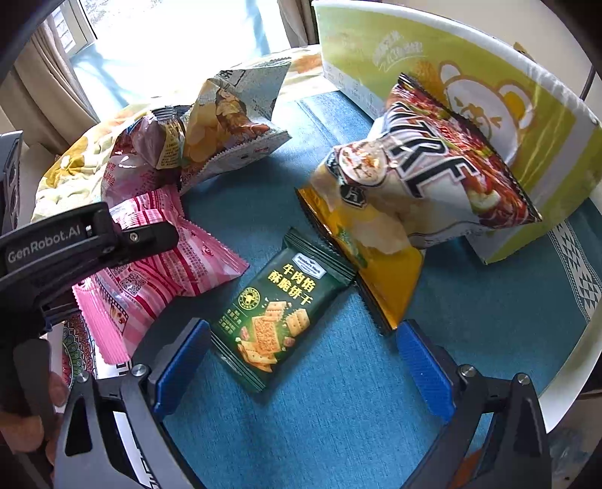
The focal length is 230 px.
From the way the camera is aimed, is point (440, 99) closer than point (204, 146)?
Yes

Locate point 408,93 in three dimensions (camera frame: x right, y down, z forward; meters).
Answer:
(0.066, -0.100, 0.105)

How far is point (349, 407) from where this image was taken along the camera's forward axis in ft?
0.366

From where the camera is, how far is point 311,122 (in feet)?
0.718

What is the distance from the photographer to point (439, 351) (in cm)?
7.7

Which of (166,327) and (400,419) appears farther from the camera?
(166,327)

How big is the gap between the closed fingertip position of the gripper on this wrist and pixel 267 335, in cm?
2.4

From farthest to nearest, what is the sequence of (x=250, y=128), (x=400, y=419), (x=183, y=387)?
(x=250, y=128), (x=400, y=419), (x=183, y=387)

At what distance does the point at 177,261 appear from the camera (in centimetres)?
12.6

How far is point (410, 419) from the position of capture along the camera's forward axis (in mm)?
100

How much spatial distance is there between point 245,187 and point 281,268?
3.47 inches

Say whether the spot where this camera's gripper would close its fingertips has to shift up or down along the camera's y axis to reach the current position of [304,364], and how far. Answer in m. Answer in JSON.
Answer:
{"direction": "down", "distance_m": 0.027}

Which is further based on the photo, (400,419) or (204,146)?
(204,146)

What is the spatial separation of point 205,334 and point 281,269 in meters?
0.064

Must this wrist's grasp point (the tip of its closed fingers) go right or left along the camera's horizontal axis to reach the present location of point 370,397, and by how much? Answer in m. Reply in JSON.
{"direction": "right", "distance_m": 0.039}

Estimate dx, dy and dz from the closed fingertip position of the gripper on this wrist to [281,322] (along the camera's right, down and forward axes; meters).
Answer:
(-0.013, 0.002, 0.004)

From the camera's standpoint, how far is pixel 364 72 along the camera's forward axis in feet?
0.507

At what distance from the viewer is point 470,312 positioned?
11.8 cm

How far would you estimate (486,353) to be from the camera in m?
0.104

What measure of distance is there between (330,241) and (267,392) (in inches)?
4.19

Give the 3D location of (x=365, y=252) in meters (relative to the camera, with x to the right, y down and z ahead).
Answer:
(0.031, -0.002, 0.110)

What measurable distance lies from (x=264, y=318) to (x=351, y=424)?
0.277 ft

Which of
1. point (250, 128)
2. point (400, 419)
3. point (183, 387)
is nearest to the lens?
point (183, 387)

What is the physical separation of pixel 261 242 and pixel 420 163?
4.70 inches

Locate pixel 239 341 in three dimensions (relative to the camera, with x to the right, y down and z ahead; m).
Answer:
(-0.038, 0.052, 0.132)

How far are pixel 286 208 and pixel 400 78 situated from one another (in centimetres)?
13.2

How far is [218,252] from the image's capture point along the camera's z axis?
147 millimetres
